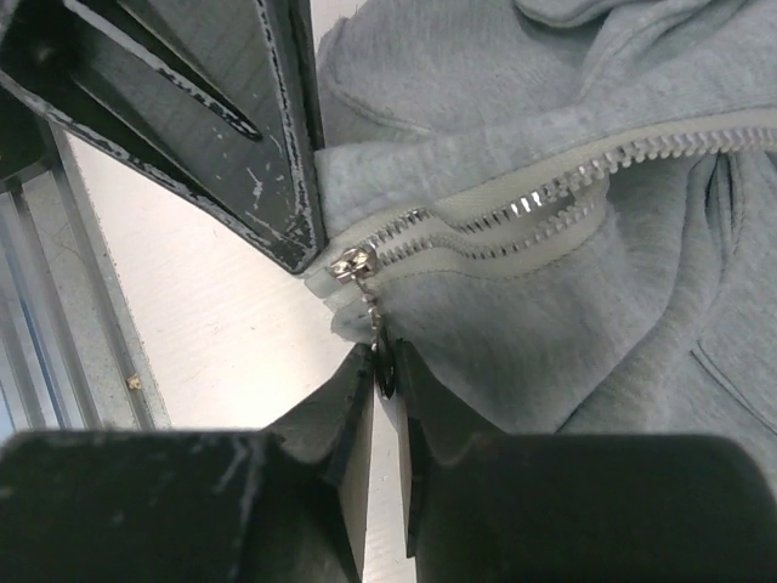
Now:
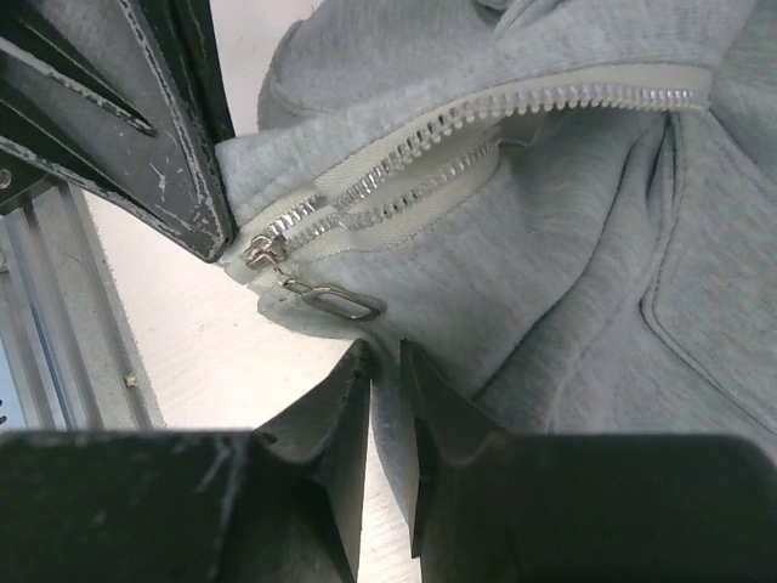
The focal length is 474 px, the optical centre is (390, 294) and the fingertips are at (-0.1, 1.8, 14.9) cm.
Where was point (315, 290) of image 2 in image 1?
[397, 307]
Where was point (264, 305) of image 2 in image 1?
[340, 321]
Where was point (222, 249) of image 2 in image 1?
[311, 261]
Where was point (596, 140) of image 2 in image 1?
[671, 171]
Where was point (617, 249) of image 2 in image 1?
[693, 282]
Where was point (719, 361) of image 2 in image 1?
[751, 383]
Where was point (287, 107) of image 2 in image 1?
[369, 115]
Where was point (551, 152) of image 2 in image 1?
[626, 182]
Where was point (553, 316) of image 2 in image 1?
[639, 347]
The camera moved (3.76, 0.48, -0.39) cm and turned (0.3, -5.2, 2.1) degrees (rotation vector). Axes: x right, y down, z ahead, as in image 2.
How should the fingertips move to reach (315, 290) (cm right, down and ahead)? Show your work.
In image 1: (397, 307)
Lens distortion: small
Without the rotation = (397, 307) rotated by (-0.3, 5.2, -2.1) degrees = (441, 309)
Disparity in x = 441 - 315 = 126 px
Pixels from centre = 441 - 390 = 51 px
Depth = (focal length · move right - pixels from centre · move ahead) / disparity = (474 · 3.76 - 51 · (-0.39)) / 126 = (1782.24 - (-19.89)) / 126 = 1802.13 / 126 = 14.3 cm
Right of the camera = (x - centre x) · depth / focal length = (315 - 390) · 14.3 / 474 = -2.3 cm
Down from the camera = (y - centre y) · depth / focal length = (290 - 294) · 14.3 / 474 = -0.1 cm
From the fingertips = (right, down, depth) - fingertips = (-2.3, -0.1, 14.3) - (-0.1, 1.8, 14.9) = (-2.2, -1.9, -0.6) cm
Between the fingers? maybe
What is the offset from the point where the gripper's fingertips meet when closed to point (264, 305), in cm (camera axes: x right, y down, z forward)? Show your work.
In image 1: (340, 321)
Lens distortion: small
Without the rotation = (340, 321) rotated by (-0.3, 5.2, -2.1) degrees = (384, 324)
Disparity in x = 384 - 264 = 120 px
Pixels from centre = 384 - 390 = -6 px
Depth = (focal length · move right - pixels from centre · move ahead) / disparity = (474 · 3.76 - (-6) · (-0.39)) / 120 = (1782.24 - 2.34) / 120 = 1779.9 / 120 = 14.8 cm
Right of the camera = (x - centre x) · depth / focal length = (264 - 390) · 14.8 / 474 = -3.9 cm
Down from the camera = (y - centre y) · depth / focal length = (305 - 294) · 14.8 / 474 = 0.3 cm
From the fingertips = (right, down, depth) - fingertips = (-3.9, 0.3, 14.8) - (-0.1, 1.8, 14.9) = (-3.8, -1.5, -0.1) cm
Between the fingers? maybe
